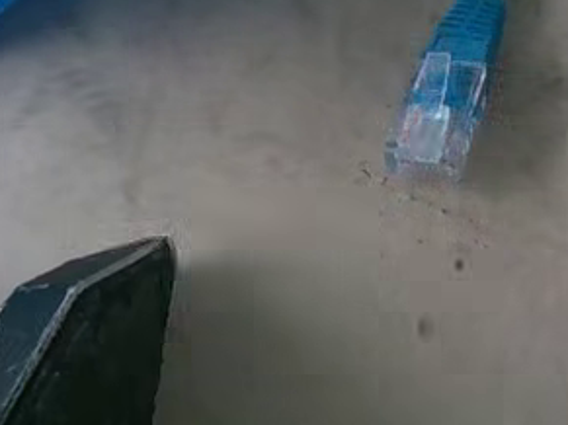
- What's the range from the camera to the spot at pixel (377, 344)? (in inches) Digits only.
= 3.9
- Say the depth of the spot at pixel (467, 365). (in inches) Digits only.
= 3.8
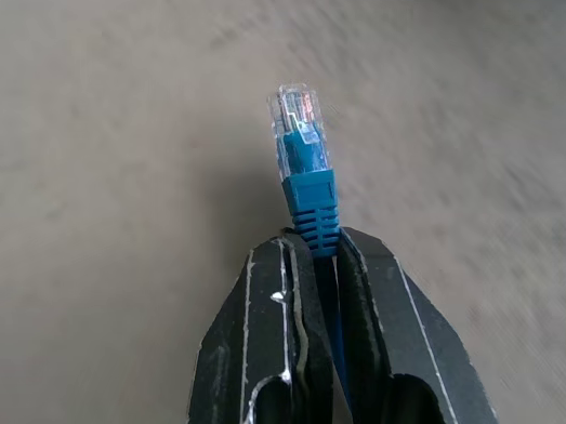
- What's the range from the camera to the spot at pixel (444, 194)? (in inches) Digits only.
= 4.5
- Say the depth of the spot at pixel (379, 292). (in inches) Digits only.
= 2.8
